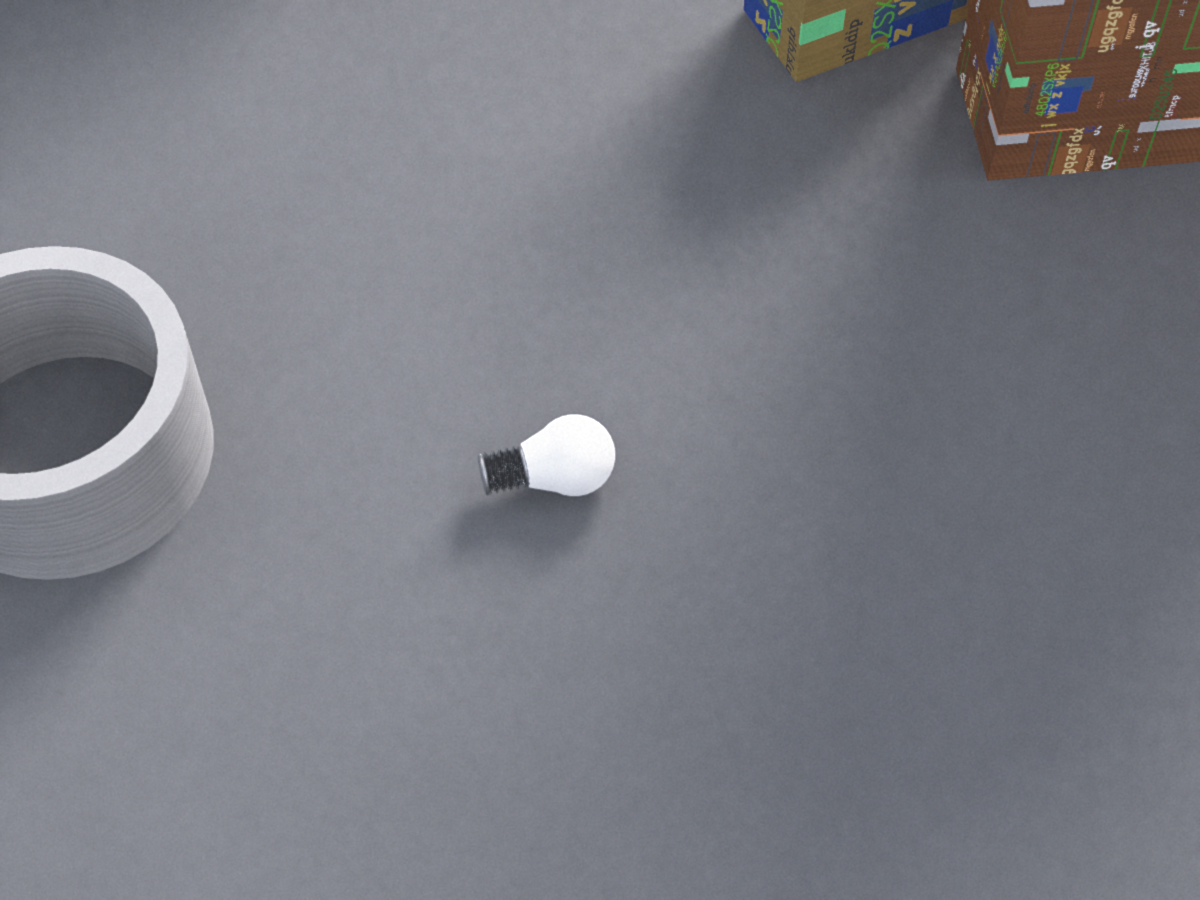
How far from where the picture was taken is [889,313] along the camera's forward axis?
0.67 m

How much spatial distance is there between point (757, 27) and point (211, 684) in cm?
32.2

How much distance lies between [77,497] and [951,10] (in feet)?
1.21

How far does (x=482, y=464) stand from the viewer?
61.7 cm

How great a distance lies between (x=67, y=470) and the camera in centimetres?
58.3

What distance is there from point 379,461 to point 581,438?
2.79 inches

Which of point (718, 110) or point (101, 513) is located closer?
point (101, 513)

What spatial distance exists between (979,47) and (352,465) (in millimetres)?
264

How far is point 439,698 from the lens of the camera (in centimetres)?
59.5

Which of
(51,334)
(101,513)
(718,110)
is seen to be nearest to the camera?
(101,513)

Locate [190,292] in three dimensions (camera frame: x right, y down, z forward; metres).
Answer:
(-0.140, -0.054, 0.678)

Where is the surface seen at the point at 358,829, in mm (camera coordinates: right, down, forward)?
(-70, 110, 573)

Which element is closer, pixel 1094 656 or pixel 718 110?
pixel 1094 656

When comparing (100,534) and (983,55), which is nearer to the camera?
(100,534)

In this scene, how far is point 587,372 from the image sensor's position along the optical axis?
65.9 cm

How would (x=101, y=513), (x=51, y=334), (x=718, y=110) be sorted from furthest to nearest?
(x=718, y=110)
(x=51, y=334)
(x=101, y=513)

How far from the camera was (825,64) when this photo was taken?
72.7 cm

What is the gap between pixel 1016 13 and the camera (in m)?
0.65

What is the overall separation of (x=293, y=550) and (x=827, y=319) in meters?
0.20

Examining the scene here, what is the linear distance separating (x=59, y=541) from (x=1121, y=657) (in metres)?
0.32

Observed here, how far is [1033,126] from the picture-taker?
68.0cm

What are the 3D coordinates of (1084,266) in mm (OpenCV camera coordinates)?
(167, -63, 682)

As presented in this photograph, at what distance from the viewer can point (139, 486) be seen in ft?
1.96
